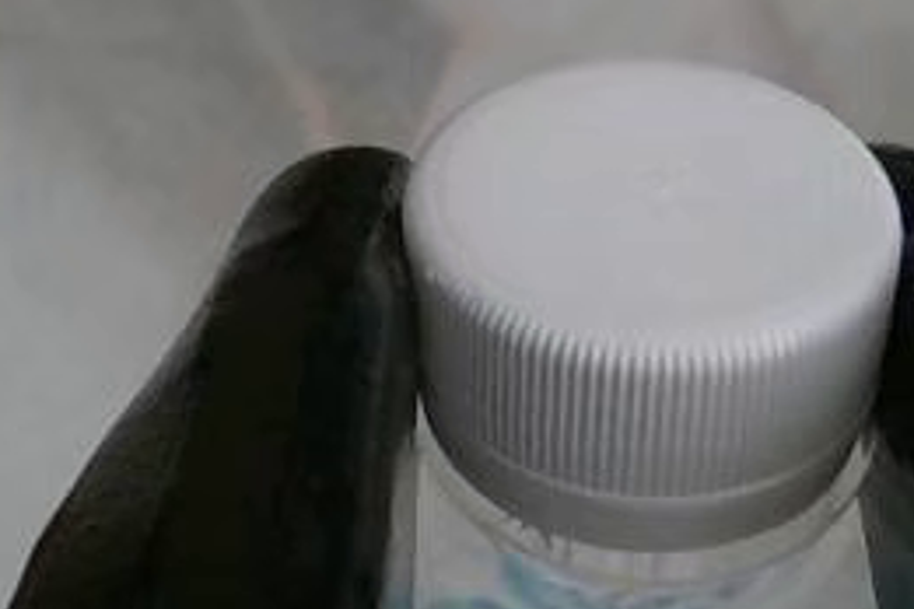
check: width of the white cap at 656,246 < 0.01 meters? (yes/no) no
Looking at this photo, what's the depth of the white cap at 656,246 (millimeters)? 81 millimeters
